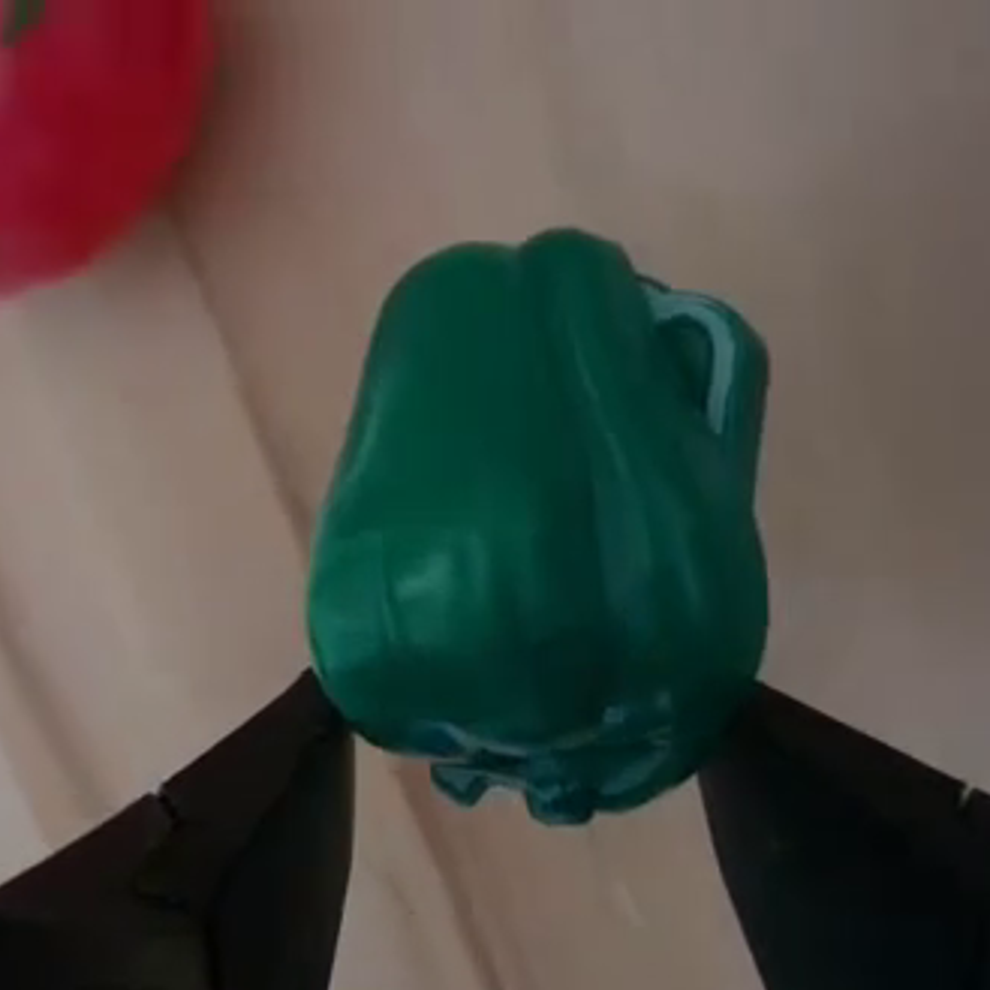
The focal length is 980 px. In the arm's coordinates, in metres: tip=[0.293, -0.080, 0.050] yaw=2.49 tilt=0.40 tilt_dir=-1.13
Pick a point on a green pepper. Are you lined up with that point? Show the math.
Green pepper: pixel (540, 591)
Where the gripper would land: (527, 720)
Gap right in the image ≈ 0.008 m
Gap up in the image ≈ 0.020 m
Image right, in the arm's axes = (cos(yaw), sin(yaw)) = (cos(2.49), sin(2.49)) = (-0.795, 0.606)
Image up, in the arm's axes = (-sin(yaw), cos(yaw)) = (-0.606, -0.795)
Move = gap right × image right + gap up × image up = 0.008 × (-0.795, 0.606) + 0.020 × (-0.606, -0.795) = (-0.018, -0.011) m
New position = tip + move = (0.293, -0.080) + (-0.018, -0.011) = (0.275, -0.091) m
Distance to move = √((-0.018)² + (-0.011)²) = 0.021 m
Lined up (within 0.02 m)? 0.021 ≥ 0.02, so no
